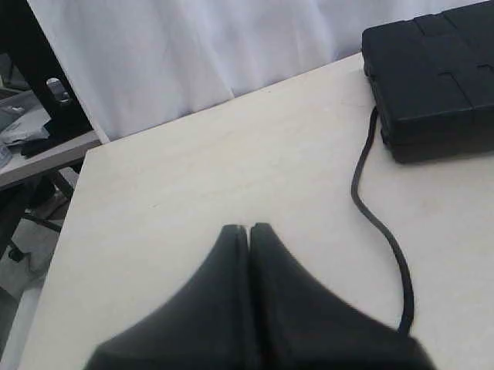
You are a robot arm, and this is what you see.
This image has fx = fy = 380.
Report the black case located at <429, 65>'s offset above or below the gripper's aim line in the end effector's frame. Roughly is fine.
3 centimeters up

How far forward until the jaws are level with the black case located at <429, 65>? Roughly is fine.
approx. 35 centimeters

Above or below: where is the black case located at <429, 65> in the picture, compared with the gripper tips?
above

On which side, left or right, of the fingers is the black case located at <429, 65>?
right

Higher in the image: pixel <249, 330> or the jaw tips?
the jaw tips

